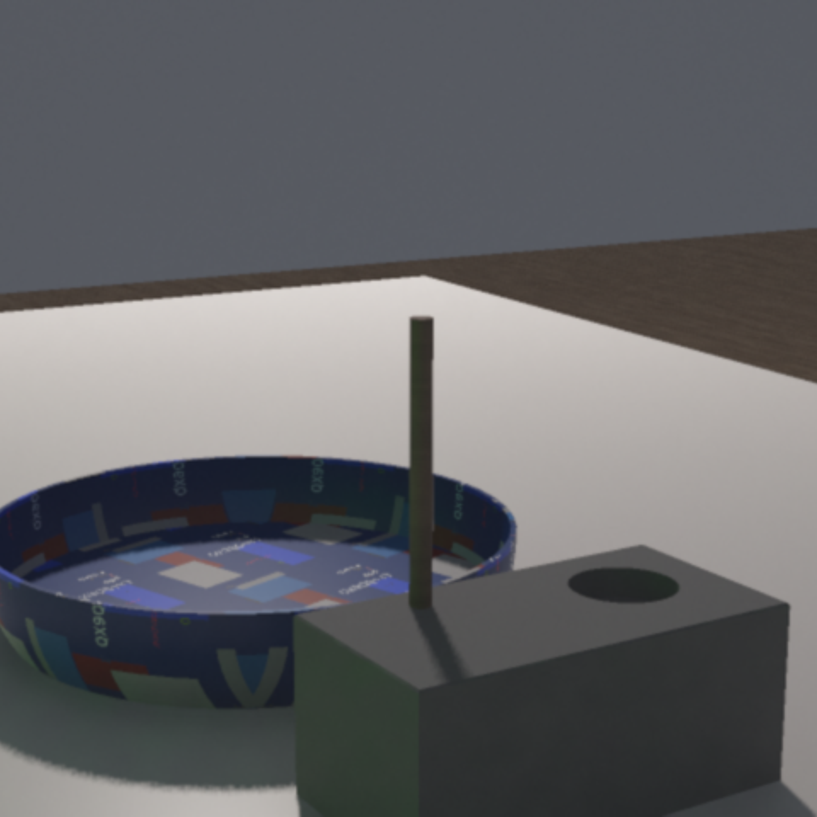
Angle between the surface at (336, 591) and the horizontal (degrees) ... 0
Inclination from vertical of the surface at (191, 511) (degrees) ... 18
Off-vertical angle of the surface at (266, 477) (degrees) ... 5
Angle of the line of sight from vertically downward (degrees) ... 77
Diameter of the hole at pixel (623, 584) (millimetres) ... 24
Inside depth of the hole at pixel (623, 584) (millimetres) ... 7
